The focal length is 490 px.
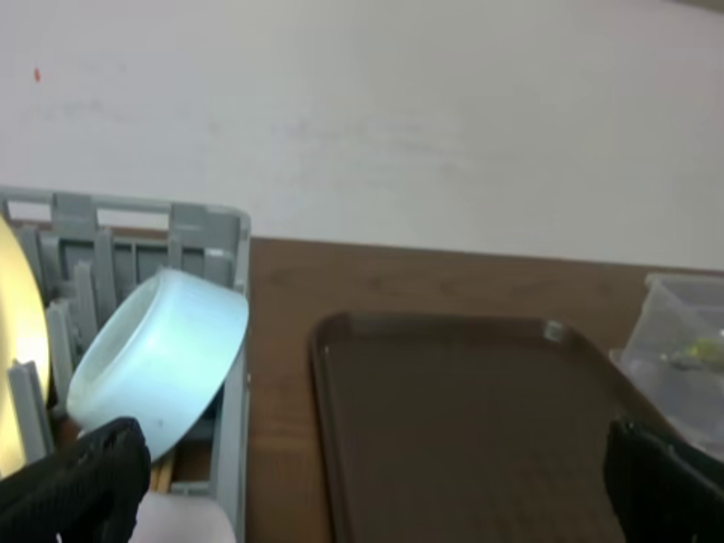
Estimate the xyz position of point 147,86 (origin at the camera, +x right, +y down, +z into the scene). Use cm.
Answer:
(-23.4, -20.1, 53.6)

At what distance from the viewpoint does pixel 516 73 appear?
593 mm

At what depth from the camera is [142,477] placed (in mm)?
97

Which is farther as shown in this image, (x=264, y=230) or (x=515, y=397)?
(x=264, y=230)

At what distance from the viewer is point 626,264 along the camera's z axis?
758 mm

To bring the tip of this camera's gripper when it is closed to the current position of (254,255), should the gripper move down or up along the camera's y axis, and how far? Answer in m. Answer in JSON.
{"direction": "up", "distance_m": 0.053}

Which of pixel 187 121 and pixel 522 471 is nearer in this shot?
pixel 522 471

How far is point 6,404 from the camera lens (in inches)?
11.17

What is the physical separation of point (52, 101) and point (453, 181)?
47.2 cm

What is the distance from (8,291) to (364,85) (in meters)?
0.418

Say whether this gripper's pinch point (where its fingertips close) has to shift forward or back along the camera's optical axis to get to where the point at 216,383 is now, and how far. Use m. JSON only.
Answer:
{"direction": "forward", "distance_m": 0.163}

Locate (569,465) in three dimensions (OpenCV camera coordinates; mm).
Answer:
(162, 152, 377)

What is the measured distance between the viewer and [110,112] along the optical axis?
0.542 meters

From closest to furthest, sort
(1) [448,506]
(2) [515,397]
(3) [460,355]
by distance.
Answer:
(1) [448,506] < (2) [515,397] < (3) [460,355]

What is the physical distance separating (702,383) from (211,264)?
0.443m

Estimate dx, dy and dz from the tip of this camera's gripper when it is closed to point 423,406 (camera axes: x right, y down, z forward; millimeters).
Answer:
(50, 79, 314)

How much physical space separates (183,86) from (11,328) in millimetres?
342

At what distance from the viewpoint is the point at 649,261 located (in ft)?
2.508

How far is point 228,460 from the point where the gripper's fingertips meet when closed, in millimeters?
145

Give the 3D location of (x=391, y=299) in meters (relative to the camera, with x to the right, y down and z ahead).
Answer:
(0.034, 0.032, 0.559)

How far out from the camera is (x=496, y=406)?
0.424 metres

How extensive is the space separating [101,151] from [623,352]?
2.002 ft

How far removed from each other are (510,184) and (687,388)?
1.110 feet

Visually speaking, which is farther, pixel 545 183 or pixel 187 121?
pixel 545 183

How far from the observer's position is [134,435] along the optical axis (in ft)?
0.310

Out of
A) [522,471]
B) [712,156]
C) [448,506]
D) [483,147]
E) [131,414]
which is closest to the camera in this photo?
[131,414]

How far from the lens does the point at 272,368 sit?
42.6 centimetres
